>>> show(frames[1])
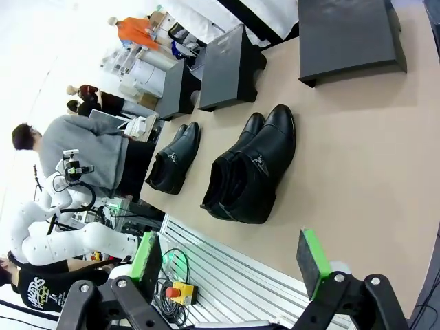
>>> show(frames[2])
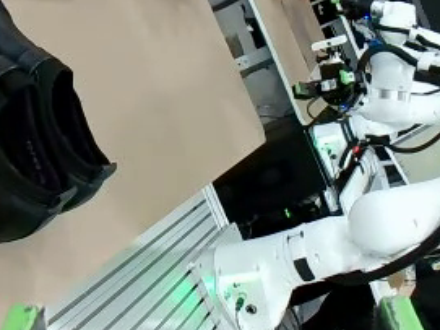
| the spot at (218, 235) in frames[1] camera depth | 613 millimetres |
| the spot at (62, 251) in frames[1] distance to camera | 783 millimetres |
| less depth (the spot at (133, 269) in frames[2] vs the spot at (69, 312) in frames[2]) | The spot at (69, 312) in frames[2] |
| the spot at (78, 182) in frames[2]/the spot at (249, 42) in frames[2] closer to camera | The spot at (78, 182) in frames[2] |
